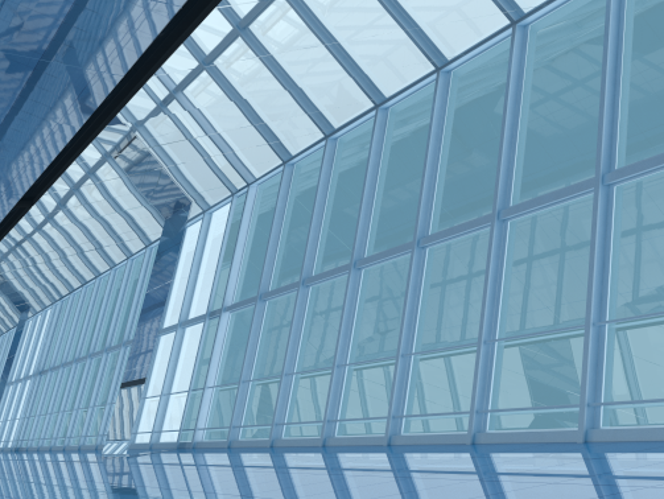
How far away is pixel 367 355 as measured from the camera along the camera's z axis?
35982 millimetres

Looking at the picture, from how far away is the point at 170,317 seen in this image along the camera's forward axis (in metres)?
22.0

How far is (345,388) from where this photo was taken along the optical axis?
3551cm

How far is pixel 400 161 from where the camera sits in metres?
39.8

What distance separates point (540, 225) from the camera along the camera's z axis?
40823mm

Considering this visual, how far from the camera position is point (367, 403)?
116ft

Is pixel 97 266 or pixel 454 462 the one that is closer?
pixel 454 462

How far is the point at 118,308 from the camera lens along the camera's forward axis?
3122 centimetres

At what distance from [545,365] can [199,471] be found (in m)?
27.0

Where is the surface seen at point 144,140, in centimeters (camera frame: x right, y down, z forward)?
(-228, -133, 1403)

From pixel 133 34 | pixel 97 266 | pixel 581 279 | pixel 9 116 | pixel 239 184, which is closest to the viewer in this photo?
pixel 133 34

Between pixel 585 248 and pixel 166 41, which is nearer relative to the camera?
pixel 166 41

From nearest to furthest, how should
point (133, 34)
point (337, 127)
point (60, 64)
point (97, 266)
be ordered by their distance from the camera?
point (133, 34) → point (60, 64) → point (337, 127) → point (97, 266)

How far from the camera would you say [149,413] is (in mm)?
21623

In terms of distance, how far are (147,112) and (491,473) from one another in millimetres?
5704

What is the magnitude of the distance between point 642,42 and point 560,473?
41.5 m

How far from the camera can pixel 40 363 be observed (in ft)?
131

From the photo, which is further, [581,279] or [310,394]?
[581,279]

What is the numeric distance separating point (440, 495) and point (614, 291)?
35774 millimetres

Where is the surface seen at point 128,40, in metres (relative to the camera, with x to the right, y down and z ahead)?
(-1.74, -1.74, 9.56)

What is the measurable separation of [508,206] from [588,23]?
35363mm

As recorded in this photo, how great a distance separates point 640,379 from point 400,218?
10793 millimetres

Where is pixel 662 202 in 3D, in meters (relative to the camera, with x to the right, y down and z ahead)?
(12.92, -1.71, 44.38)
